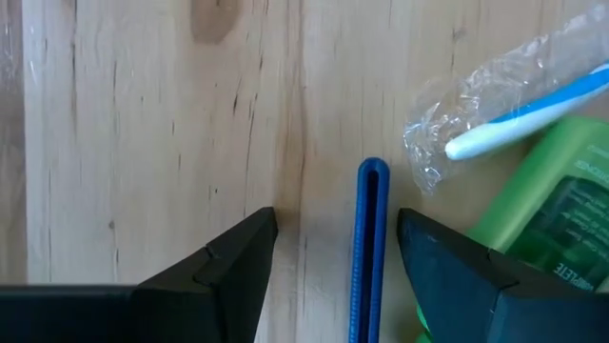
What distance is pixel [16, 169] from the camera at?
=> roughly 3.9 in
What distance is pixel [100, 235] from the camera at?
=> roughly 4.0 in
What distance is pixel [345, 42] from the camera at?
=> roughly 3.8 in
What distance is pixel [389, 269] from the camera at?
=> roughly 4.1 in
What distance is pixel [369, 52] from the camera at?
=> roughly 3.8 in
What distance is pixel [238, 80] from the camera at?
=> roughly 3.8 in
